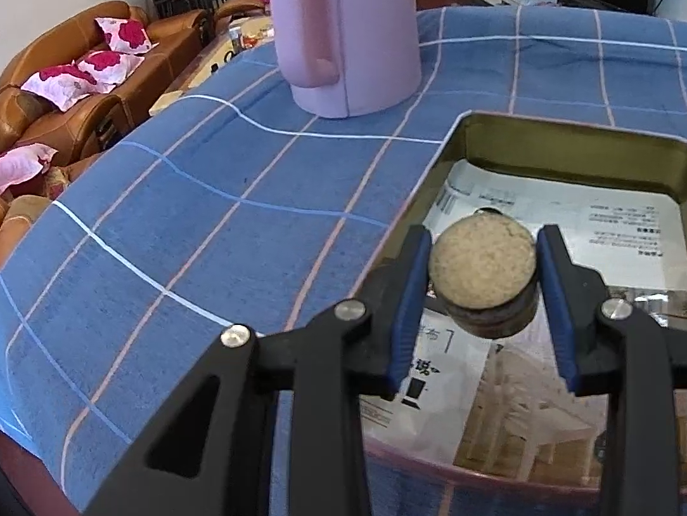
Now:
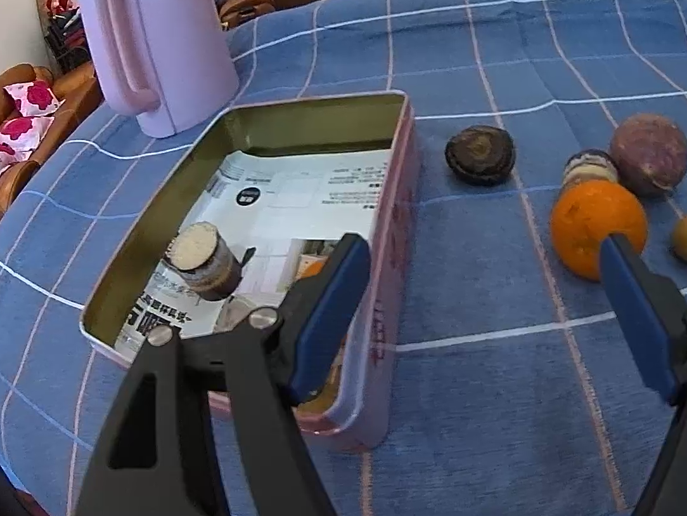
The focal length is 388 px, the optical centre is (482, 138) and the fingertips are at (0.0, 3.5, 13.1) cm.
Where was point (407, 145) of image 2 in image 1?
out of view
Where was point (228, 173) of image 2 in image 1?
[455, 185]
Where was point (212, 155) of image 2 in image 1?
[448, 160]
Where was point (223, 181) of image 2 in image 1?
[451, 194]
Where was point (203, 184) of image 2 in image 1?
[436, 194]
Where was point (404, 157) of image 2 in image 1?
out of view
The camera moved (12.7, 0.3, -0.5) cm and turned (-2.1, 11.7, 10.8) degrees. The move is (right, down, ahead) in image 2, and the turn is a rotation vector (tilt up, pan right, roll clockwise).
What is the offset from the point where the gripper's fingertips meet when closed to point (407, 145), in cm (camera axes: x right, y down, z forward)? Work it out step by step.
Same point in image 1: out of view, so can't triangulate
Estimated depth ≈ 21.4 cm
Right of the camera = (x - centre x) * depth / focal length = (407 - 482) * 21.4 / 388 = -4.1 cm
Down from the camera = (y - centre y) * depth / focal length = (145 - 138) * 21.4 / 388 = 0.4 cm
Offset = (right, down, depth) - fingertips = (-4.1, 0.4, 21.4) - (0.0, 3.5, 13.1) = (-4.1, -3.1, 8.3) cm
Is that point where the fingertips would close? no
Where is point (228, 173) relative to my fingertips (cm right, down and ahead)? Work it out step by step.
Same point in image 1: (455, 185)
Lens distortion: too large to triangulate
Estimated depth ≈ 24.2 cm
Right of the camera ≈ -18.8 cm
Down from the camera ≈ 2.6 cm
Offset = (right, down, depth) - fingertips = (-18.8, 2.6, 24.2) - (0.0, 3.5, 13.1) = (-18.8, -0.9, 11.1) cm
Is that point where the fingertips would close? no
